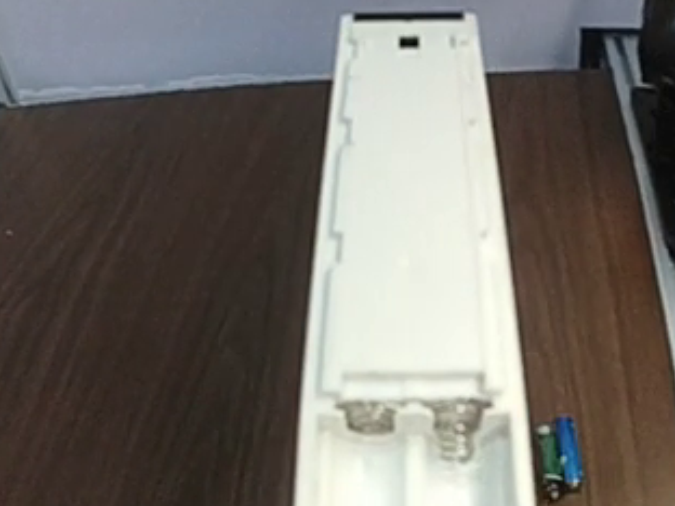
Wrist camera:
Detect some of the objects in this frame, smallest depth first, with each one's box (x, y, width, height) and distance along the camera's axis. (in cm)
green battery: [537, 424, 28, 78], 36.2 cm
blue battery: [554, 415, 30, 76], 37.9 cm

